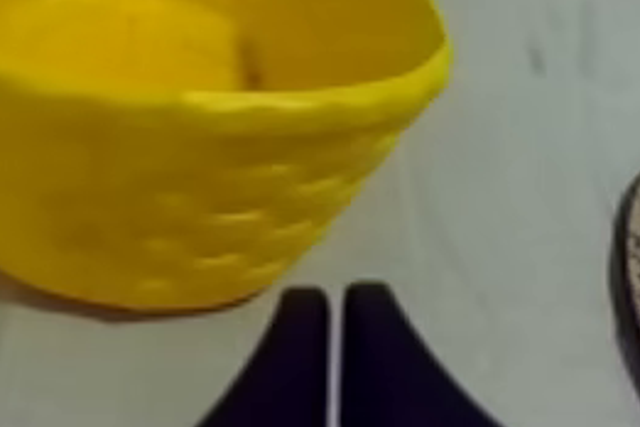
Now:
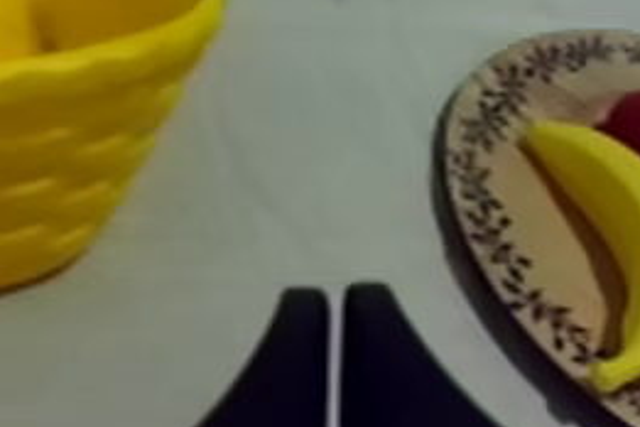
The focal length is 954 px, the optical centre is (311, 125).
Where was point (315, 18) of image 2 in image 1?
[513, 85]
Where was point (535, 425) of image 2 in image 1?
out of view
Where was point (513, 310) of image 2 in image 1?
out of view
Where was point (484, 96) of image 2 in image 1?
out of view
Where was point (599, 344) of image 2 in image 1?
out of view
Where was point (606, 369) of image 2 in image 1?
out of view
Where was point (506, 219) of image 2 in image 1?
out of view
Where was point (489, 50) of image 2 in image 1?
out of view
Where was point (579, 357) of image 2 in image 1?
out of view
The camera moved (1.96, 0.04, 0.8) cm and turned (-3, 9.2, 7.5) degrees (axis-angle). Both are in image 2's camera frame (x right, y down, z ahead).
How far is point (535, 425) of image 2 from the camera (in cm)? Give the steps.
Match in image 1: out of view, so can't triangulate
Estimated depth ≈ 34.2 cm
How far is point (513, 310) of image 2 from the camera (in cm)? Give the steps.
Match in image 1: out of view, so can't triangulate
Estimated depth ≈ 37.1 cm
